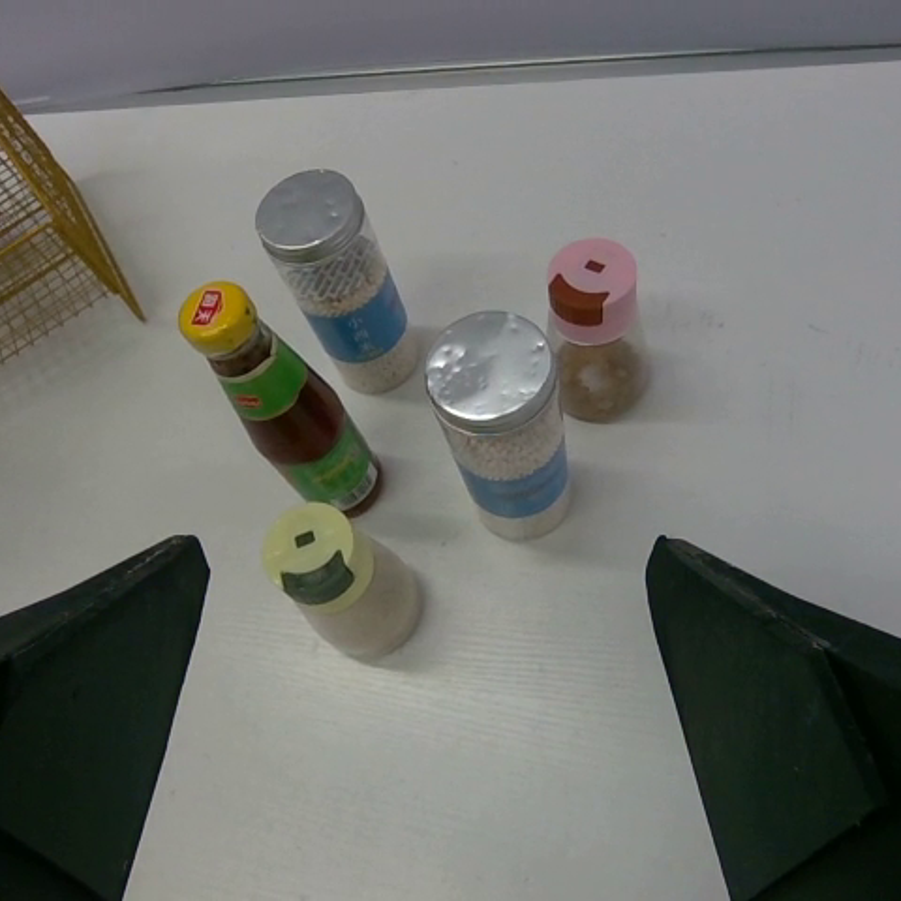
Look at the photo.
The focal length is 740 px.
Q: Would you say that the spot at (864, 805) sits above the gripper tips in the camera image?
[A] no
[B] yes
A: [A]
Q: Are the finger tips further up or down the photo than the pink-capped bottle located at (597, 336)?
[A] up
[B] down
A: [B]
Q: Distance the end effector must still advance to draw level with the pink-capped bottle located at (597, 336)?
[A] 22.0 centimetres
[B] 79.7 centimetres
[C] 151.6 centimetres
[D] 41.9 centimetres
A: [A]
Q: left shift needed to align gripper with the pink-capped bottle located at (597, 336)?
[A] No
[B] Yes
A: [A]
